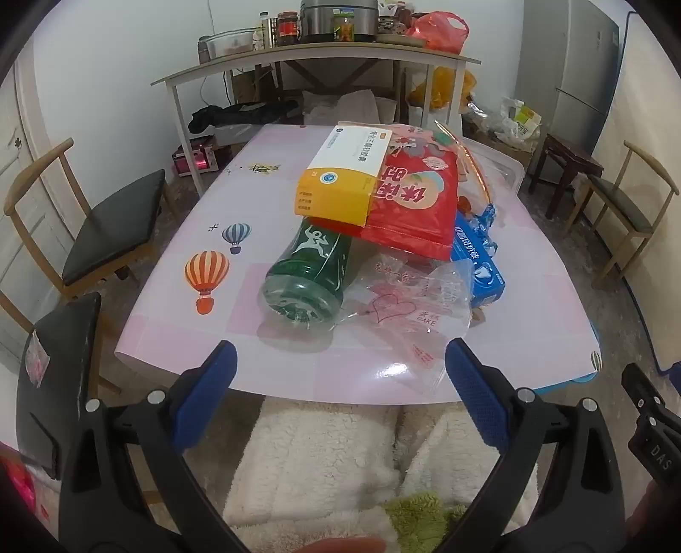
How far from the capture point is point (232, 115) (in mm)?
923

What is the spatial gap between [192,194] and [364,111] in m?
1.08

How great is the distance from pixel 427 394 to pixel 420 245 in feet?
0.44

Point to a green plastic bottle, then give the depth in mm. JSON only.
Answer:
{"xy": [309, 272], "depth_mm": 208}

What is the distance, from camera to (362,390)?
199 mm

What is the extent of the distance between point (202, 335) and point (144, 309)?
0.324ft

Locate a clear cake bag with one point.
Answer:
[409,306]

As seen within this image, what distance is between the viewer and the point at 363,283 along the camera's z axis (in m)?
0.26

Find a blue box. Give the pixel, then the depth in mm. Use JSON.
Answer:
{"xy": [479, 264], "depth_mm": 224}

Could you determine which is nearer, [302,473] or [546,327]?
[302,473]

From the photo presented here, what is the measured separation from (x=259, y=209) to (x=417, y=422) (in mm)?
349

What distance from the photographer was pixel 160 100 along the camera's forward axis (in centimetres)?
109.4

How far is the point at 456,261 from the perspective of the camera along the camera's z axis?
22.0cm

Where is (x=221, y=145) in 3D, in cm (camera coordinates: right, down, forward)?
(-54.8, -57.6, 101.0)

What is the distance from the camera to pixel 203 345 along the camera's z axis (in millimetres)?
225

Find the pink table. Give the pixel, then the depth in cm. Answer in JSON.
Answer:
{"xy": [298, 374], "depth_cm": 20.8}

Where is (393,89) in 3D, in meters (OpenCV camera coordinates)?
(0.325, -1.139, 1.338)

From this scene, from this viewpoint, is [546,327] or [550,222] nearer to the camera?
[546,327]

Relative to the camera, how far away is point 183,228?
0.35 meters

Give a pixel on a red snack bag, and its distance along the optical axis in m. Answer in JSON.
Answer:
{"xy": [415, 200], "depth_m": 0.250}

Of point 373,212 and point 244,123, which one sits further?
point 244,123

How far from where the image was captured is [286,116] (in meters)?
1.03

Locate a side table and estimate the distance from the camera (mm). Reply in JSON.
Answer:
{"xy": [315, 52], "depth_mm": 612}
